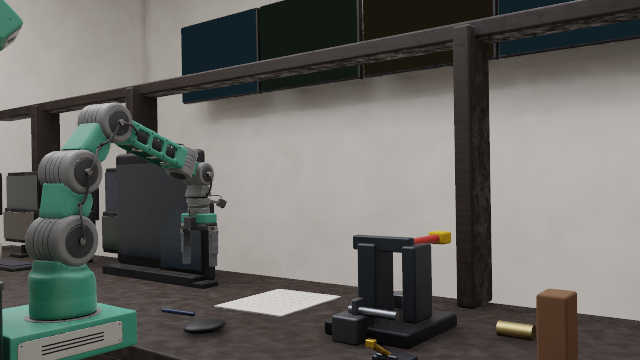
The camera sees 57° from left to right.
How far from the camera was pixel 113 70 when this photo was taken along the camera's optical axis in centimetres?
542.0

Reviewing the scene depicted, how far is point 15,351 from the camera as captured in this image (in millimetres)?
1145

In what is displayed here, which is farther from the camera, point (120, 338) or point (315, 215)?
point (315, 215)

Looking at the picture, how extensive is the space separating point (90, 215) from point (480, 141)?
77.80 inches

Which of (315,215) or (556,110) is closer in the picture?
(556,110)

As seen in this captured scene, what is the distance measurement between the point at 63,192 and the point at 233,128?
369.7cm

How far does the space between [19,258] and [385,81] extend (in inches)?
99.59

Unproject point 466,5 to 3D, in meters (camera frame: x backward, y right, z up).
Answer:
(-3.357, 0.841, 1.002)

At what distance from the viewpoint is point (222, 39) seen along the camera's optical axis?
15.148 ft

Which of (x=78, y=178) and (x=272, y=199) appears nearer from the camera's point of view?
(x=78, y=178)

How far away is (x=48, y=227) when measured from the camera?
4.217ft

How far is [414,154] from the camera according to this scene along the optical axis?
3895mm

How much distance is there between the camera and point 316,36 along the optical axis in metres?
4.035

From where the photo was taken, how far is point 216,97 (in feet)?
15.385

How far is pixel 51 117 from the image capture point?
3641 millimetres

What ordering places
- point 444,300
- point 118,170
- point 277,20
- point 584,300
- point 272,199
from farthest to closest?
point 272,199 > point 277,20 > point 584,300 > point 118,170 > point 444,300

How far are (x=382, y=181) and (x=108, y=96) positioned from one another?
73.67 inches

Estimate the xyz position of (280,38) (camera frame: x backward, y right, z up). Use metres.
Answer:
(-4.240, -0.286, 1.026)

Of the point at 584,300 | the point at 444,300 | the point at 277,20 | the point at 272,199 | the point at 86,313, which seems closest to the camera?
the point at 86,313

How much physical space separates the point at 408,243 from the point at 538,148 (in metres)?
2.171

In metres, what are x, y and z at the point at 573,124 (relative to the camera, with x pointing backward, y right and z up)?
(-3.275, 1.419, 0.311)

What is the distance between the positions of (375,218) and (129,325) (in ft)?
9.406

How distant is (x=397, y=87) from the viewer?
3970 mm
